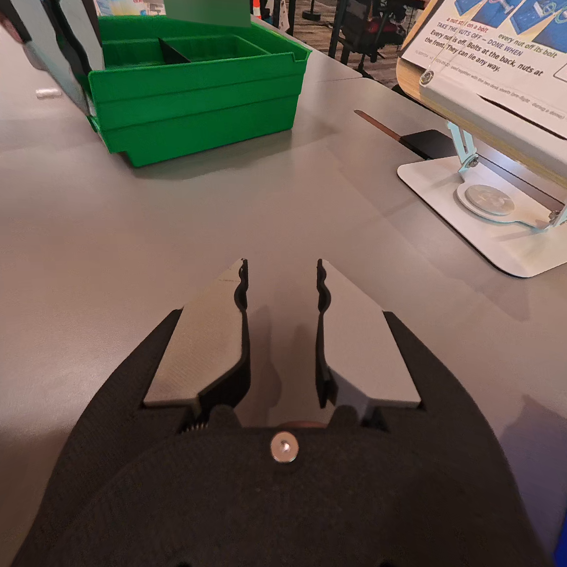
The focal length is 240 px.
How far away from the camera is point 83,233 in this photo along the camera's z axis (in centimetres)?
24.7

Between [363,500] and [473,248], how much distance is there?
0.33m

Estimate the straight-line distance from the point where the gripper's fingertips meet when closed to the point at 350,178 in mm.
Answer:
258

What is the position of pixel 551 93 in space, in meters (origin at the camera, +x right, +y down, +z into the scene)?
(0.215, -0.153, 0.191)

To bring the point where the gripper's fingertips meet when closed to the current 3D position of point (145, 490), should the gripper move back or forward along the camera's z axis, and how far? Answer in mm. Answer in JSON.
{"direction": "back", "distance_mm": 109}

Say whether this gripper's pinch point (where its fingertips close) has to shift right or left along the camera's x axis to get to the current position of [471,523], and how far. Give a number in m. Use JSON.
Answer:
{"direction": "right", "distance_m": 0.032}

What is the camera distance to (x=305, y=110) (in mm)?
467

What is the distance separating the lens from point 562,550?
139 mm

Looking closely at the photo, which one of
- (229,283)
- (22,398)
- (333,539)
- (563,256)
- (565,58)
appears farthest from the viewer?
(563,256)

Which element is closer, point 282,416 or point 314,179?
point 282,416

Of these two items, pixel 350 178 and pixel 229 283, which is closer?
pixel 229 283

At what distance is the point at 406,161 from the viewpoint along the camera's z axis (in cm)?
38.9

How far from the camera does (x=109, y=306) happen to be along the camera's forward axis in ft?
0.67

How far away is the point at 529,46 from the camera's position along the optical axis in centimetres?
20.2

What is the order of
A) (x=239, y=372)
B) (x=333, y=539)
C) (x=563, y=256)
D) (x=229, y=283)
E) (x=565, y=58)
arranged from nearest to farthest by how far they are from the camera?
(x=333, y=539) → (x=239, y=372) → (x=229, y=283) → (x=565, y=58) → (x=563, y=256)

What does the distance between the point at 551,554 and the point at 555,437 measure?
0.240ft

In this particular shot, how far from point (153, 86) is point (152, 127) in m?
0.04

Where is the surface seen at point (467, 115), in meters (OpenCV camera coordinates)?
(0.174, -0.159, 0.224)

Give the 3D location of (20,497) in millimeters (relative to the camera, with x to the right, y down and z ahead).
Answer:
(-150, 122, 135)

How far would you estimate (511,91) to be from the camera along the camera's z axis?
20.7cm

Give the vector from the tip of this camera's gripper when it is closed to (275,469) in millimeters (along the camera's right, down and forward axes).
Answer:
(-1, 51, -107)

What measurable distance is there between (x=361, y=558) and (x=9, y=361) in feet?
0.83

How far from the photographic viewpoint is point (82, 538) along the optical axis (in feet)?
0.13

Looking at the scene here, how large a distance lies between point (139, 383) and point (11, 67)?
2.501 ft

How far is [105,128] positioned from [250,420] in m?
0.33

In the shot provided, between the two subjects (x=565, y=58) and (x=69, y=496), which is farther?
(x=565, y=58)

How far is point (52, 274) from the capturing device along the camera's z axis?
0.710ft
